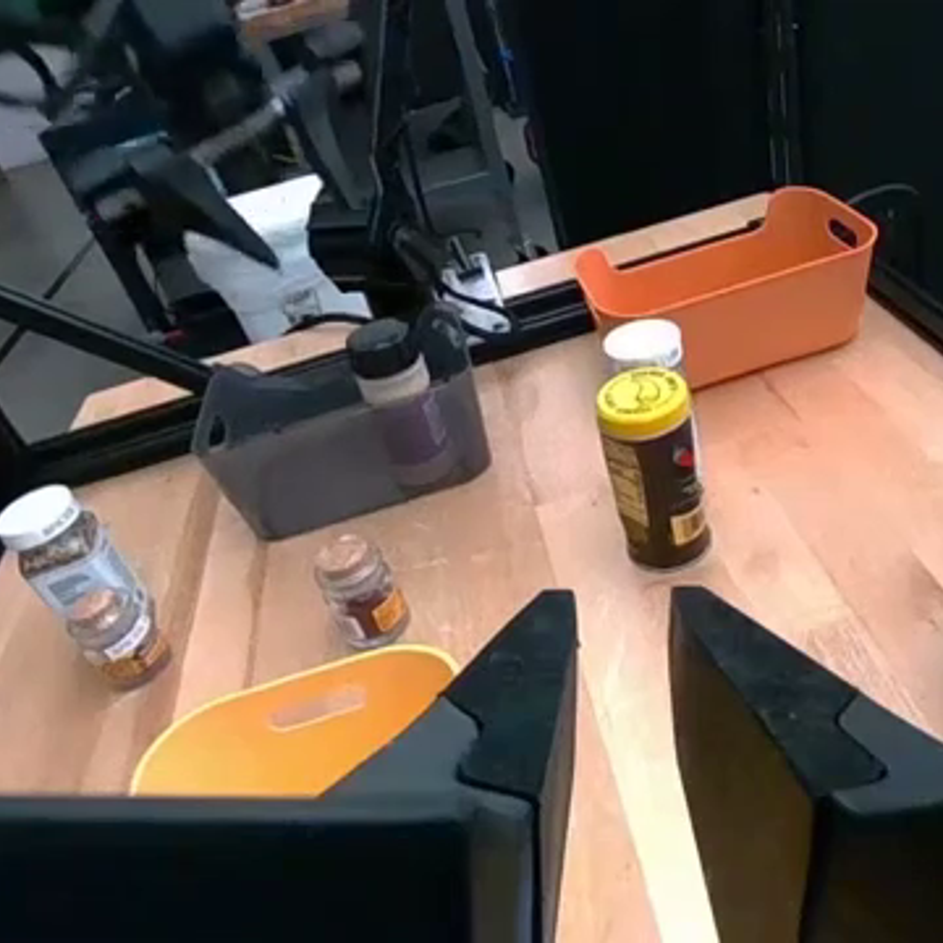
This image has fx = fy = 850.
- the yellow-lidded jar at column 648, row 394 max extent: 11 centimetres
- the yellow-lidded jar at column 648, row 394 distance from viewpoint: 43 centimetres
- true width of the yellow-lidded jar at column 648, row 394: 4 centimetres
